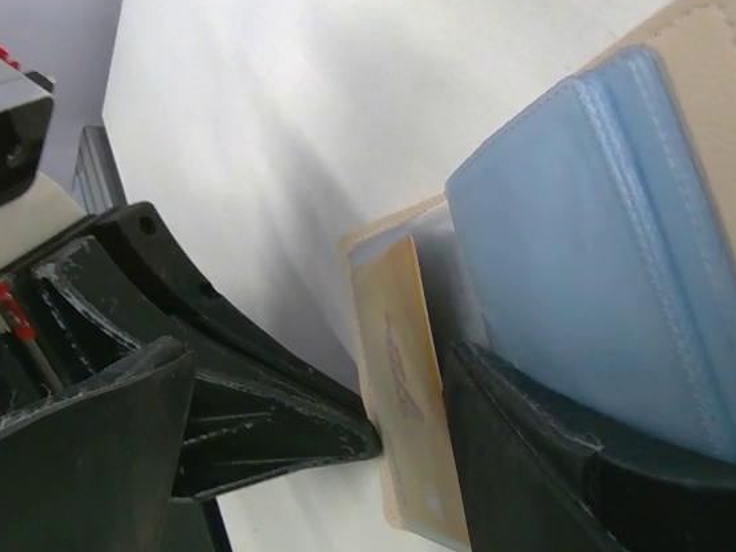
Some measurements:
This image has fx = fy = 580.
At what distance from the camera does the point at (459, 531) appear, in cm?
15.7 centimeters
depth of the point at (559, 274)
Answer in cm.
11.4 centimeters
How far into the scene is the point at (660, 467), counting from the camera, in cm?
7.2 centimeters
Which of the point at (30, 502) and the point at (630, 280) is the camera farther from?
The point at (630, 280)
how far away is the point at (559, 274) from the point at (104, 427)
Answer in cm.
8.7 centimeters
In terms of distance to the camera, which is greater: the point at (104, 427) or the point at (214, 138)?
The point at (214, 138)
Estimate the real-world distance between the point at (630, 280) and the point at (30, 502). Answer in cm.
9.6 centimeters
